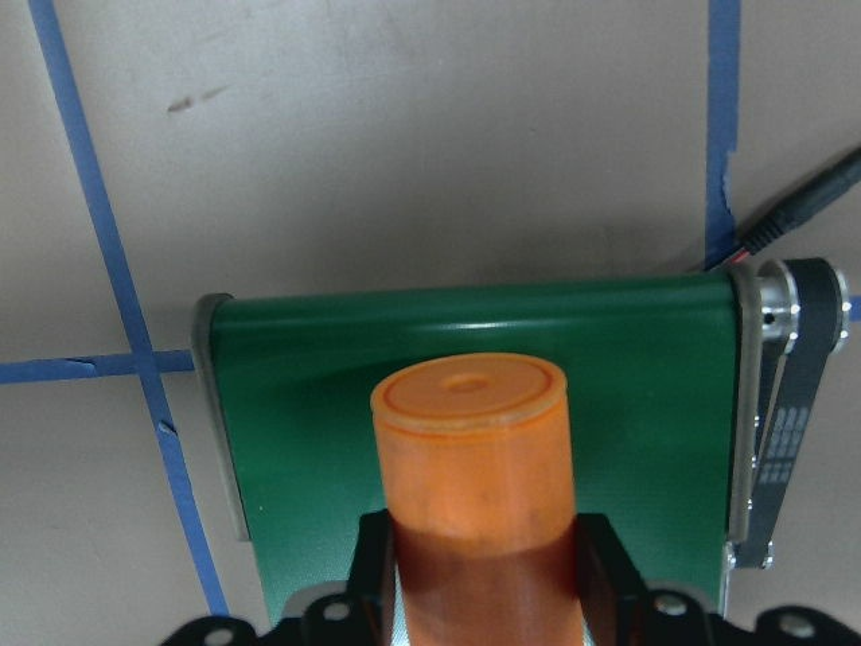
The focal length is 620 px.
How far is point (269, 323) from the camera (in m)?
0.182
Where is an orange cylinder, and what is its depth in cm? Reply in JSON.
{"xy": [474, 436], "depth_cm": 13.0}
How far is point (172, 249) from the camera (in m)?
0.255
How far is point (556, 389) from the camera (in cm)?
14.1
